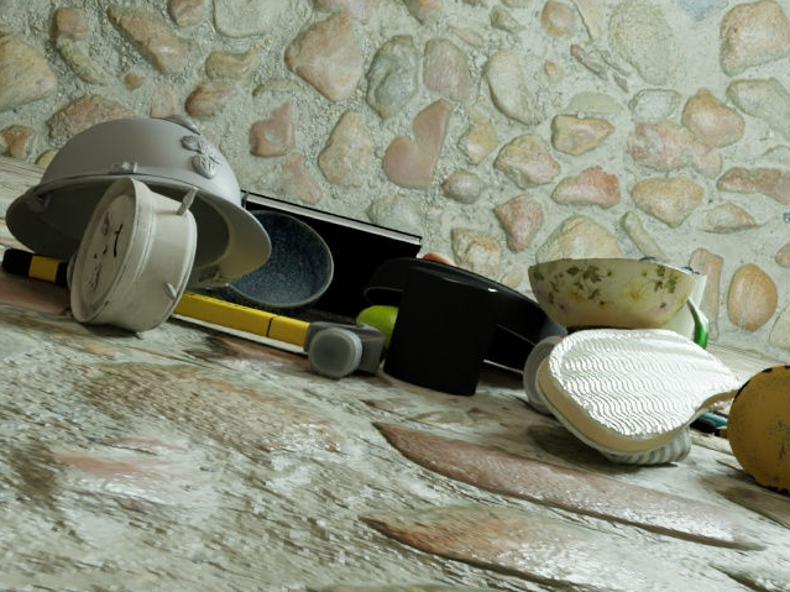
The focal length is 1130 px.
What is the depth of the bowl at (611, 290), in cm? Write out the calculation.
Edges: (532, 291), (693, 286)
Real size ≈ 13.8 cm
Size in pixels = √((693 - 532)² + (291 - 286)²) = 161 px
Distance = focal length · real size / size in pixels = 1130 · 13.8 / 161 = 96.9 cm
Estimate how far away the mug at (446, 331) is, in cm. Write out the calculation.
Edges: (459, 281), (427, 389)
Real size ≈ 9.3 cm
Size in pixels = √((459 - 427)² + (389 - 281)²) = 113 px
Distance = focal length · real size / size in pixels = 1130 · 9.3 / 113 = 93.0 cm
